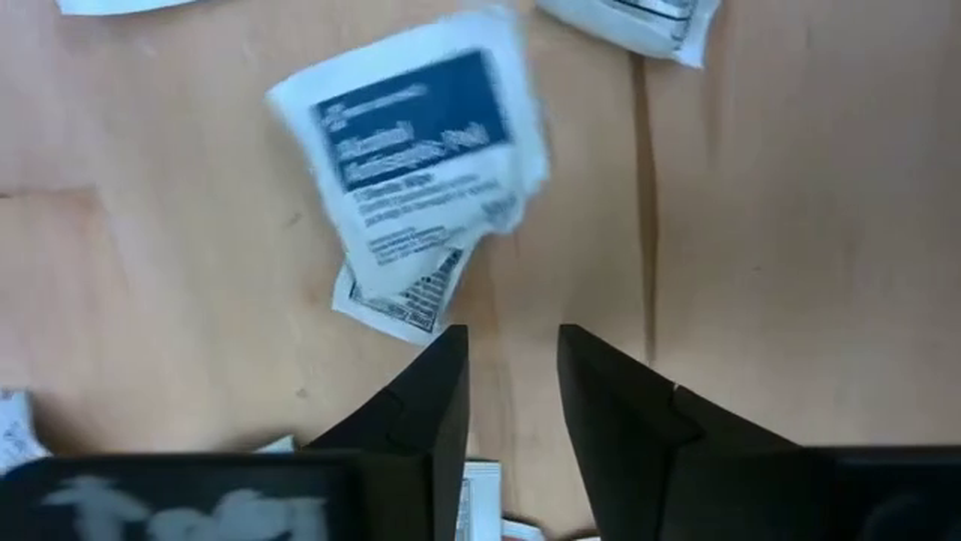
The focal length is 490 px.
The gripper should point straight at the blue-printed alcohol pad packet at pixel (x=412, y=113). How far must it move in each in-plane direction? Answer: 1.0 inches left; 2.0 inches up
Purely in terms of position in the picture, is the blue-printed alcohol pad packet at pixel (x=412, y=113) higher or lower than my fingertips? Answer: higher
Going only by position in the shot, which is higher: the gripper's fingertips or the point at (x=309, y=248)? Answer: the point at (x=309, y=248)
